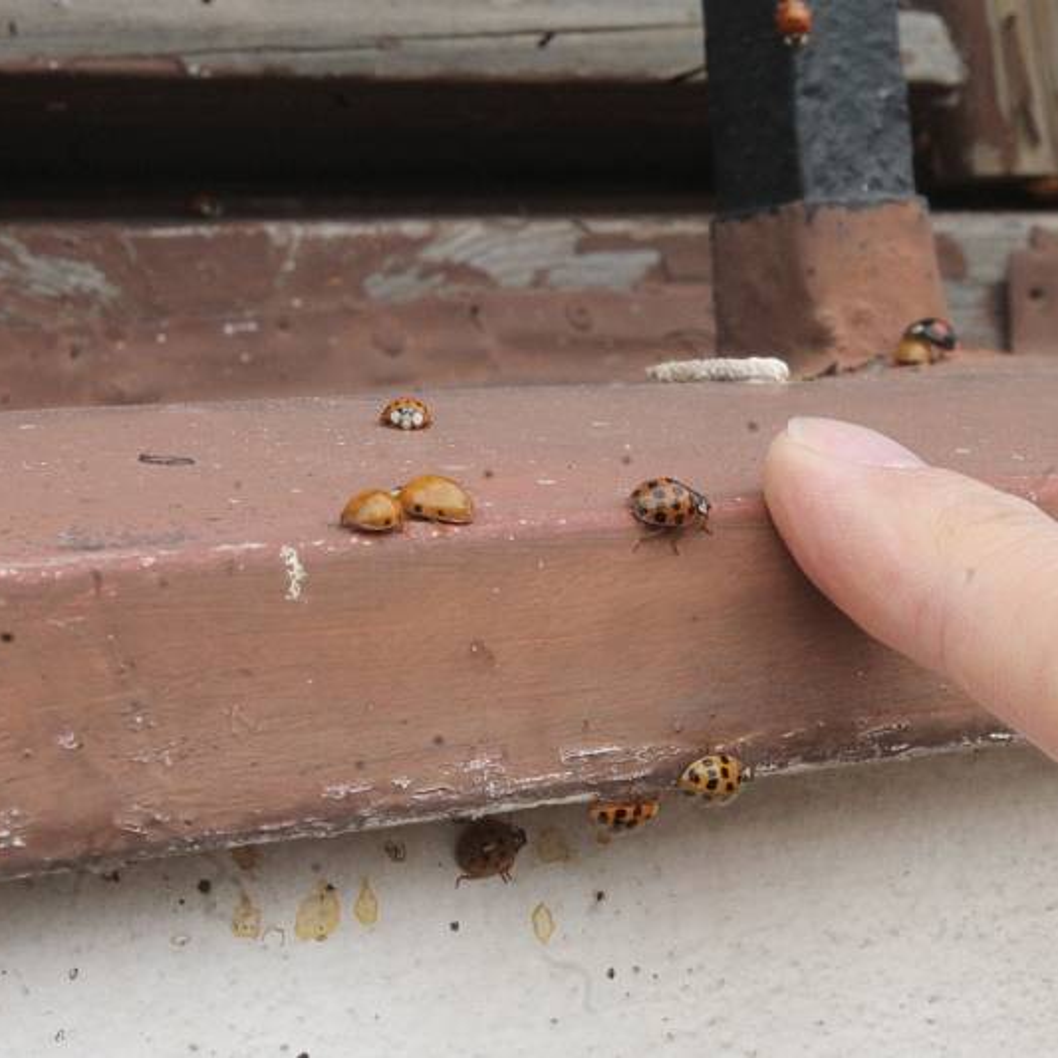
Input: Longest visible extent of the white fibrous debris at 721,370? Answer in cm.
Output: about 1.4 centimeters
